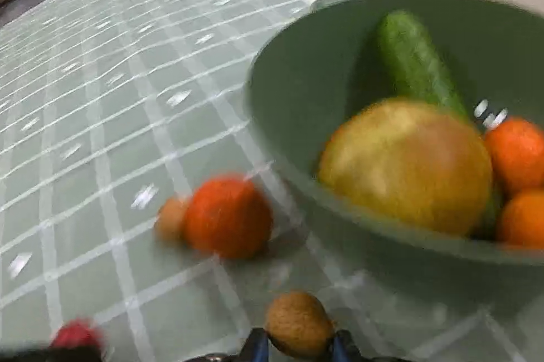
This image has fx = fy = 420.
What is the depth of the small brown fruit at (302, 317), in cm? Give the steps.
Real size ~ 2.3 cm
Opposite edges: (289, 355), (311, 294)
Apparent size = sqrt((311 - 289)**2 + (355 - 294)**2) = 65 px
Depth = focal length * real size / apparent size = 420 * 2.3 / 65 = 14.9 cm
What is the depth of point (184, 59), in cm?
34.8
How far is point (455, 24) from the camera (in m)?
0.219
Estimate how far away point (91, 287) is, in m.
0.212
